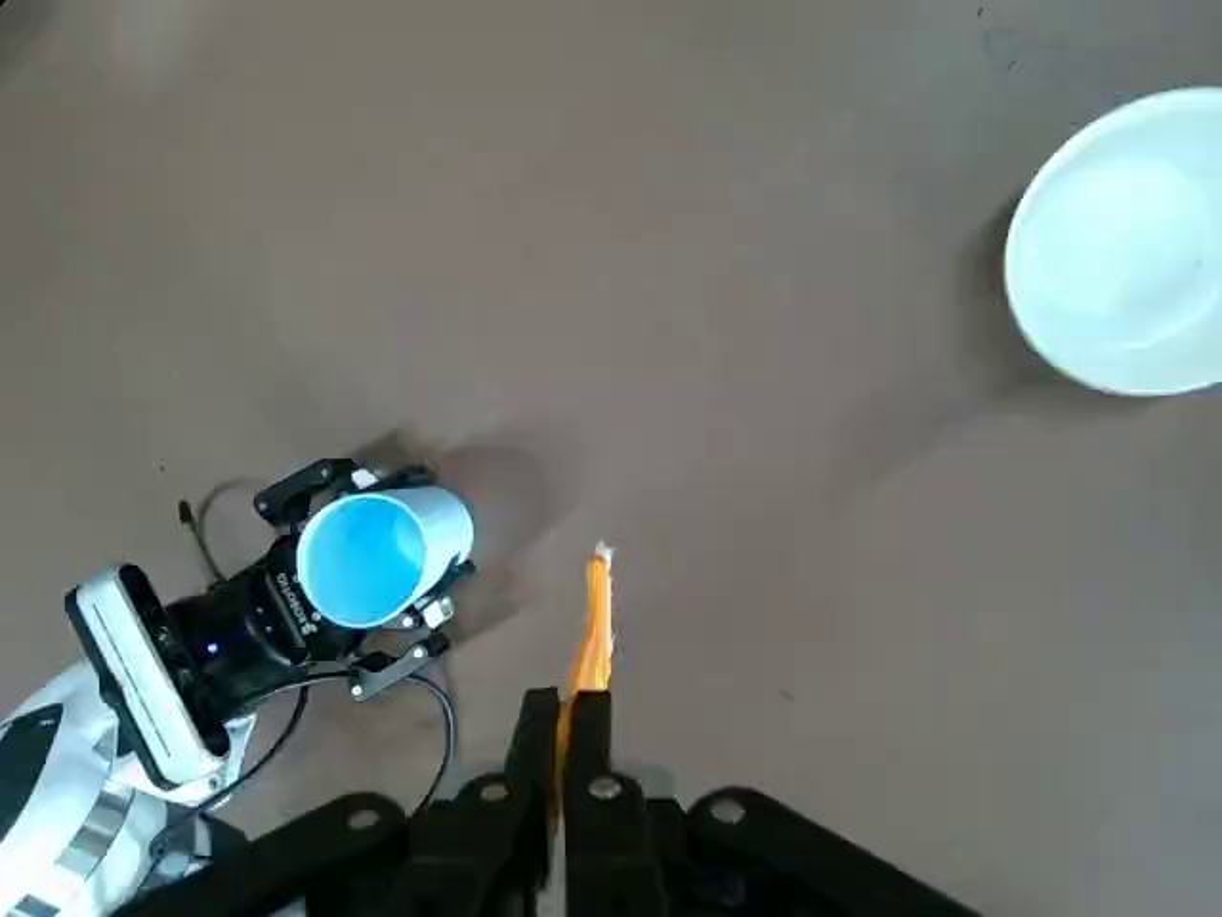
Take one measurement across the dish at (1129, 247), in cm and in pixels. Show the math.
Real span: about 11.4 cm
Opposite edges: (1112, 111), (1112, 392)
Span in the image = 392 - 111 = 281 px
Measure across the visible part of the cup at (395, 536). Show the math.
Real span: about 9.8 cm
Opposite edges: (310, 599), (453, 494)
Span in the image = sqrt((453 - 310)^2 + (599 - 494)^2) = 177 px
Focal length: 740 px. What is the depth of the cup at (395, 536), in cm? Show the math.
Depth = focal length * real span / span in the image = 740 * 9.8 / 177 = 41.0 cm
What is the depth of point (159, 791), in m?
0.40
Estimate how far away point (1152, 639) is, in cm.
37.5
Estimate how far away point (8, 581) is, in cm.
59.0
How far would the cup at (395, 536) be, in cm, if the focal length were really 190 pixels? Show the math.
Depth = focal length * real span / span in the image = 190 * 9.8 / 177 = 10.5 cm
